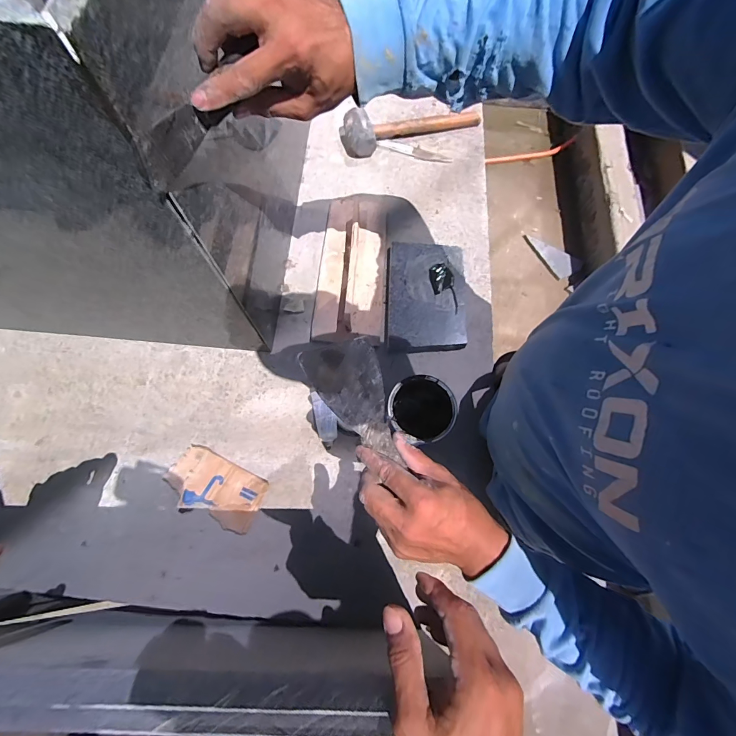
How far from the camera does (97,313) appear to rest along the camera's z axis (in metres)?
0.697

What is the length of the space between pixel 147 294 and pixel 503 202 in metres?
1.707

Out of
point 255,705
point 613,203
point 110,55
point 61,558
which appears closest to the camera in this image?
point 110,55

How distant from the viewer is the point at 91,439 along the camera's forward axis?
24.63 inches

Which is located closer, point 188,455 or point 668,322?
point 668,322

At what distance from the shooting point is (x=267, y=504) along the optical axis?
0.584 m

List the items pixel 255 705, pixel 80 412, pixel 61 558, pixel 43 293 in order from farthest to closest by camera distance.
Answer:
pixel 43 293 → pixel 80 412 → pixel 61 558 → pixel 255 705

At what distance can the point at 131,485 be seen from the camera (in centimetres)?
60.0

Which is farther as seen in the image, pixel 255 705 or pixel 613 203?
pixel 613 203

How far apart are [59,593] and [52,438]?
0.249m

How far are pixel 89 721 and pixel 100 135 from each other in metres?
0.449

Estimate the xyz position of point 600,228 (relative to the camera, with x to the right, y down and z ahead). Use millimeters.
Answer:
(1084, -652, 1658)

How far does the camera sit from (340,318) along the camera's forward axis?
2.251 feet

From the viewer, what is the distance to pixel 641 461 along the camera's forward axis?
0.694ft

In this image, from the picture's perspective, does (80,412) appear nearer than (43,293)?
Yes

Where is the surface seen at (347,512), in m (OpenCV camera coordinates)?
(-0.033, 0.237, 0.584)

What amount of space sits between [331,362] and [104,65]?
0.261 m

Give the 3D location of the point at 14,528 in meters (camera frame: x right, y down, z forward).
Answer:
(-0.582, 0.264, 0.585)

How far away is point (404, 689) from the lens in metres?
0.259

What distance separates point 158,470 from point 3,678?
333 mm

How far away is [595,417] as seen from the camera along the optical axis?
253 millimetres

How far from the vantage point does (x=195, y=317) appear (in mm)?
693

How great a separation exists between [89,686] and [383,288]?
0.647 m
